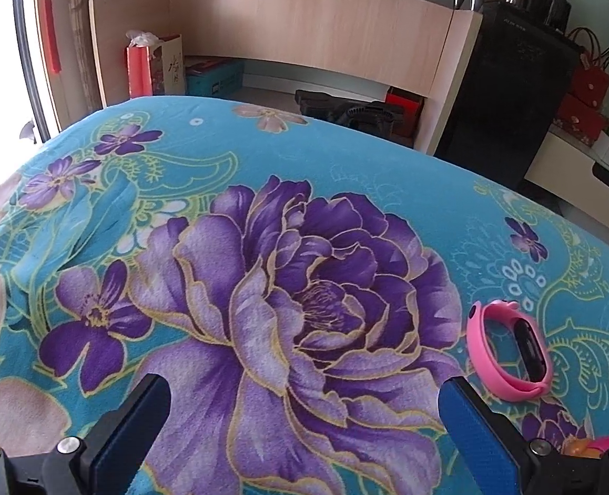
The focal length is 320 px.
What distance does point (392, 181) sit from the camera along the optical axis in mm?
251

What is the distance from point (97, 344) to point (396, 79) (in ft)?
4.303

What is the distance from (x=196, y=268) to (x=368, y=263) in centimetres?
10.0

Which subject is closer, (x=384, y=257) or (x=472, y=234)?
(x=384, y=257)

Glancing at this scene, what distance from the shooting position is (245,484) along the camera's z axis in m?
0.102

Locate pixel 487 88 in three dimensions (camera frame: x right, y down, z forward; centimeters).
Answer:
(60.6, -55.1, 86.3)

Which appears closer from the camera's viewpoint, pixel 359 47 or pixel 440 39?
pixel 440 39

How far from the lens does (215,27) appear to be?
45.01 inches

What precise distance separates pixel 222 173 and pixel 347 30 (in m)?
1.143

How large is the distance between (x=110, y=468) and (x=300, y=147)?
0.262 m

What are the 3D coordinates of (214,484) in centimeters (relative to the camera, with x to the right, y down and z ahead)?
(-3.7, 9.4, 10.0)

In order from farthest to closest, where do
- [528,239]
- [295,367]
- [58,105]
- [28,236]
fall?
[58,105] > [528,239] > [28,236] > [295,367]

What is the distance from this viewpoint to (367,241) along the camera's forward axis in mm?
204

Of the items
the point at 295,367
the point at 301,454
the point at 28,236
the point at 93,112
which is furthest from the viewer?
the point at 93,112

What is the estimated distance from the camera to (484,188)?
0.869 ft

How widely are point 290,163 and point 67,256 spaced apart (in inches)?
6.98

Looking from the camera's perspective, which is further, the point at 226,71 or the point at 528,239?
the point at 226,71

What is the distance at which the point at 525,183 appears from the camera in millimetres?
1124

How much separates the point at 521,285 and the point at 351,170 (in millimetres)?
158

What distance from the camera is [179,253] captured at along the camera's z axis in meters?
0.175

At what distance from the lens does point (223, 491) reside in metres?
0.099

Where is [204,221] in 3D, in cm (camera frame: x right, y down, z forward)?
(-6.3, -1.7, 19.7)

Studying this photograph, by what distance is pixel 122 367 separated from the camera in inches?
5.00
